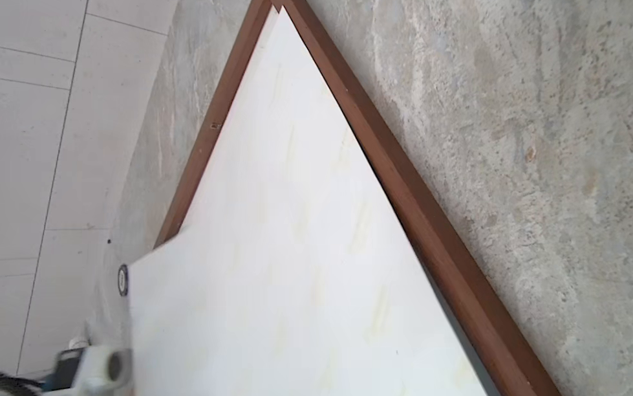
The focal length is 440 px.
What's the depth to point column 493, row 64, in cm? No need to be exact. I'd estimate 19 cm.
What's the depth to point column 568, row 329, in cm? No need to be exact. I'd estimate 16 cm.
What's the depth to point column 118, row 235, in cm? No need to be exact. I'd estimate 70 cm.
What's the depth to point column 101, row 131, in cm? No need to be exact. I'd estimate 64 cm.
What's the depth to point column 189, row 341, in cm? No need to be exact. I'd estimate 48 cm.
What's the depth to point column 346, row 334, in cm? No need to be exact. I'd estimate 27 cm.
